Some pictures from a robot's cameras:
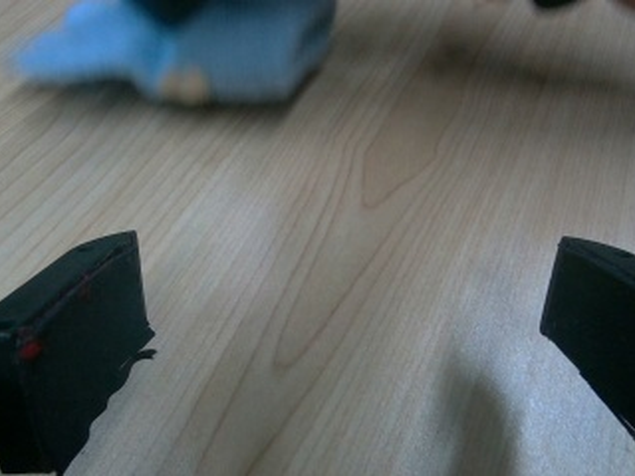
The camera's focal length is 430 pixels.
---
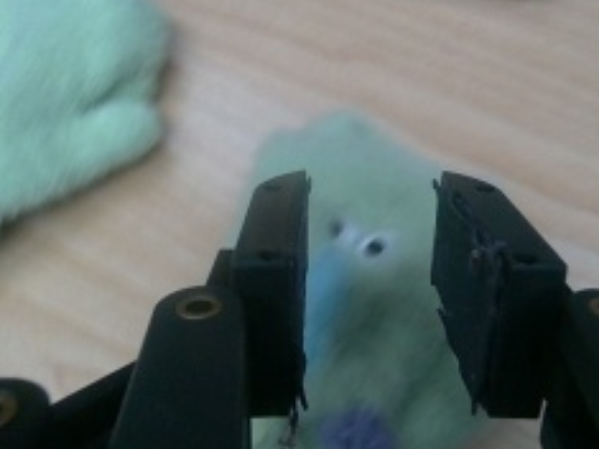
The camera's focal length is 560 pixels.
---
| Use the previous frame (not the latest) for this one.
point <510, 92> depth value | 172 mm |
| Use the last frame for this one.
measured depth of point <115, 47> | 165 mm |
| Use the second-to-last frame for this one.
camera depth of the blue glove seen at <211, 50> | 156 mm |
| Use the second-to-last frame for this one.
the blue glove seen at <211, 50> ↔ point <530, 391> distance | 149 mm |
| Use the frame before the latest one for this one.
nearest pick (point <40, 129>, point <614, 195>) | point <614, 195> |
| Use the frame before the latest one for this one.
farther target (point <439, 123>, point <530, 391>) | point <439, 123> |
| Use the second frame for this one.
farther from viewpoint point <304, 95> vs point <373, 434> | point <304, 95> |
